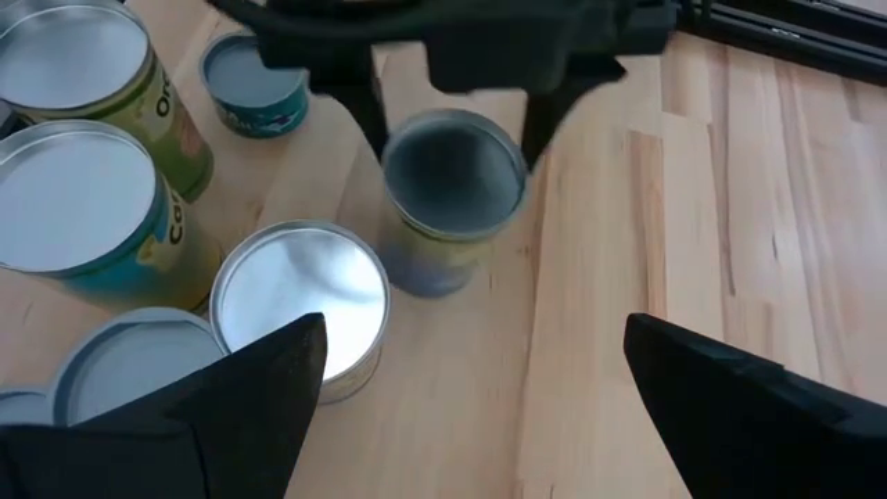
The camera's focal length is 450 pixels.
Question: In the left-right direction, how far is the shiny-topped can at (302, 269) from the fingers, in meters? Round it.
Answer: Left: 0.07 m.

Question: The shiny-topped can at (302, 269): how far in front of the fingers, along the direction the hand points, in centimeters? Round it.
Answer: Roughly 7 cm.

